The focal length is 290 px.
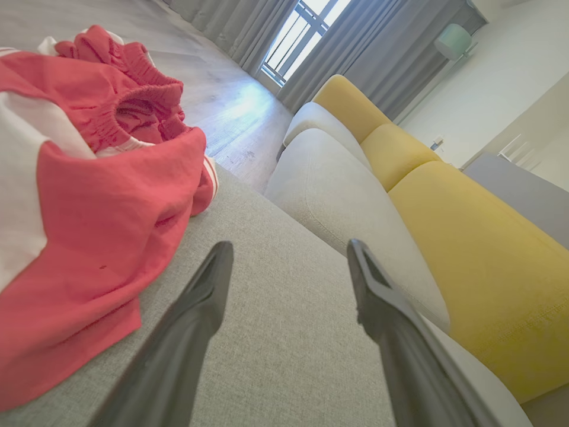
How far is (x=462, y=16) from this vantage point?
308.1 cm

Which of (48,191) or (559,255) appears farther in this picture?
(559,255)

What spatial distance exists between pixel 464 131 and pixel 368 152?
27.70 inches

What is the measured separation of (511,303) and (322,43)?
3.385 meters

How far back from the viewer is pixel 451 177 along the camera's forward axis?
1.357 metres

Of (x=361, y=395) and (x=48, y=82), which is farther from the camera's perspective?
(x=361, y=395)

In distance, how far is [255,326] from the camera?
23.5cm

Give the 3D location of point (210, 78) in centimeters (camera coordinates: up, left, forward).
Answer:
(102.8, 56.1, 224.6)

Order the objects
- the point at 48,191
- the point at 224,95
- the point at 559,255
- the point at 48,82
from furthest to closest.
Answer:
the point at 224,95 → the point at 559,255 → the point at 48,82 → the point at 48,191

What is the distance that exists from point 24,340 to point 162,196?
0.330 feet

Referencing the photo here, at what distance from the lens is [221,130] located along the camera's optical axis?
1.645m

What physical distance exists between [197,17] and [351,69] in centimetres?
183.8

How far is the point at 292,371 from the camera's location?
22.6cm

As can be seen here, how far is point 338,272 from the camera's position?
40.8cm

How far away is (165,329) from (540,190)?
1664mm

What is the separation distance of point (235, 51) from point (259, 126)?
5.800 feet

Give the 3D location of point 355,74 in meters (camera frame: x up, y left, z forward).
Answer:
(1.622, -0.833, 3.417)

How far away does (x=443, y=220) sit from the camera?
1153 mm

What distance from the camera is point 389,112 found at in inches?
140.22

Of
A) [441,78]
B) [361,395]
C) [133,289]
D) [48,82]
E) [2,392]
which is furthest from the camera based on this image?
[441,78]

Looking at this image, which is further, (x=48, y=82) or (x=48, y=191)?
(x=48, y=82)

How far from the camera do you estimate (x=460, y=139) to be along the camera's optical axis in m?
2.041

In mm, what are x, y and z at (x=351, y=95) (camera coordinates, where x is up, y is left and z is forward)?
(1085, -612, 2688)
